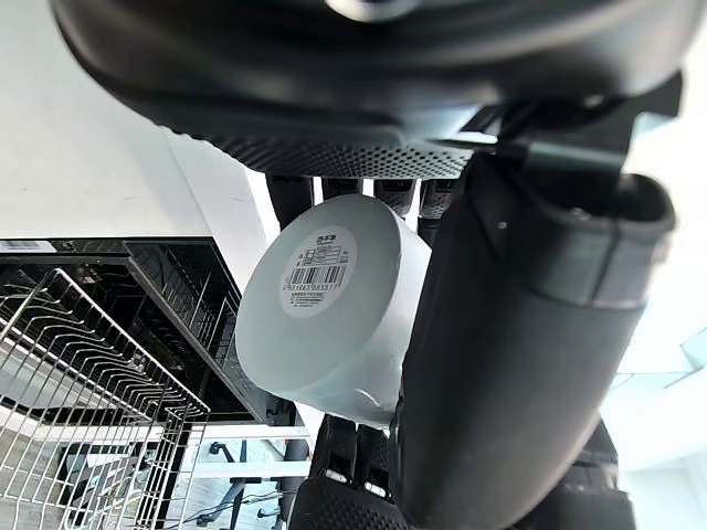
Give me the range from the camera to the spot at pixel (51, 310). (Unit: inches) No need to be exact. 15
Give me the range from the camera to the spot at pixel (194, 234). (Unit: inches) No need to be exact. 11
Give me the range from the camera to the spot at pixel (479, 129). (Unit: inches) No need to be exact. 2
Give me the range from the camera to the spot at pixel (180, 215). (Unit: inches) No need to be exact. 10
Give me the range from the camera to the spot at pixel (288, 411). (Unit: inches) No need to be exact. 28
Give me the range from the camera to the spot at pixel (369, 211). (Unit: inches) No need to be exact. 4
